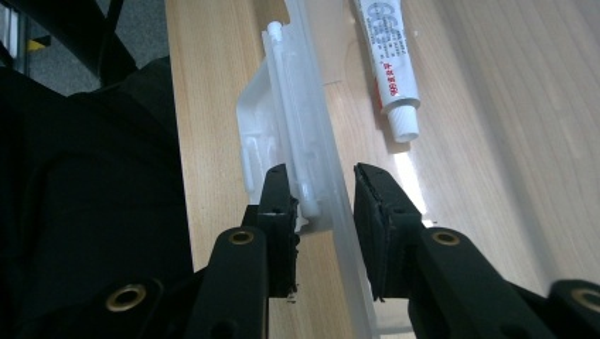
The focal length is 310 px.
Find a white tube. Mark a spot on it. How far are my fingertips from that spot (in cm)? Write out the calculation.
Where the fingertips would meet: pixel (323, 187), depth ≈ 11.2 cm
White tube: pixel (387, 69), depth ≈ 16.8 cm
Forward = object depth - fingertip depth = 16.8 - 11.2 = 5.6 cm
Right of the fingertips ≈ 3.9 cm
Down from the fingertips ≈ -6.1 cm
Straight-line distance = √(forward² + right² + down²) = √(5.6² + 3.9² + (-6.1)²) = 9.2 cm
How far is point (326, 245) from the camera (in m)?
0.17
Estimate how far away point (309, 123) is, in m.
0.08
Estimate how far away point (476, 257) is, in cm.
6.1
